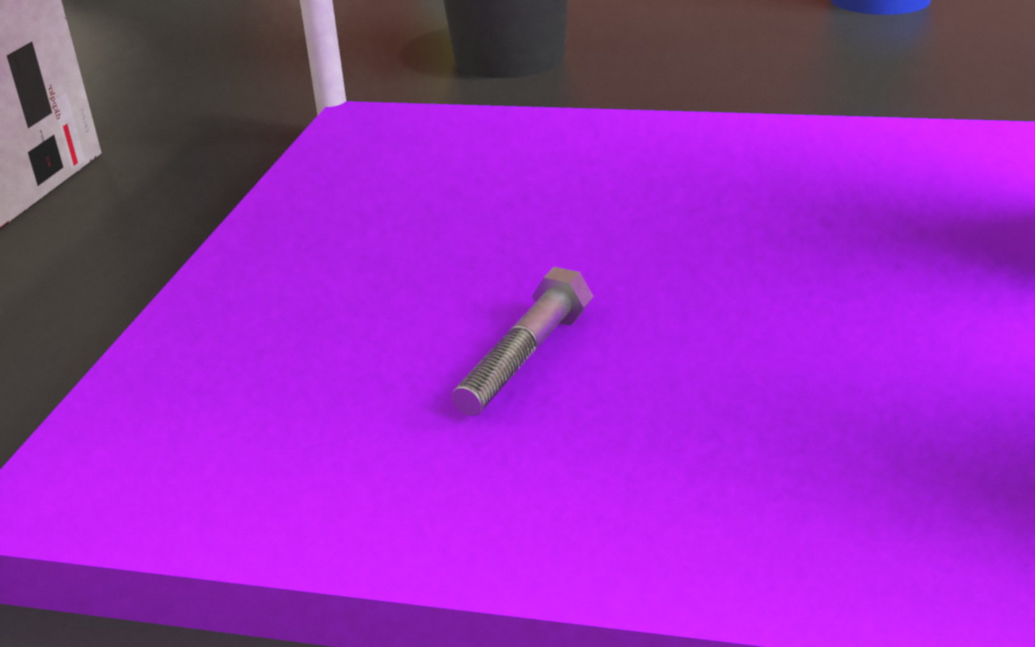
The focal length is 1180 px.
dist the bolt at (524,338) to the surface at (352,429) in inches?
1.8 in.
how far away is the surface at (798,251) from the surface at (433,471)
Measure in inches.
5.1 in.
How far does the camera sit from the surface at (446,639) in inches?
8.7 in.
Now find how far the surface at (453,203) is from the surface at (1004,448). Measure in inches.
6.9 in.
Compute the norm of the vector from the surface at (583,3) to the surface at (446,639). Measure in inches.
16.0 in.
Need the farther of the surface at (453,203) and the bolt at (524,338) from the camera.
The surface at (453,203).
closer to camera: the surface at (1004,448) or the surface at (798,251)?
The surface at (1004,448).
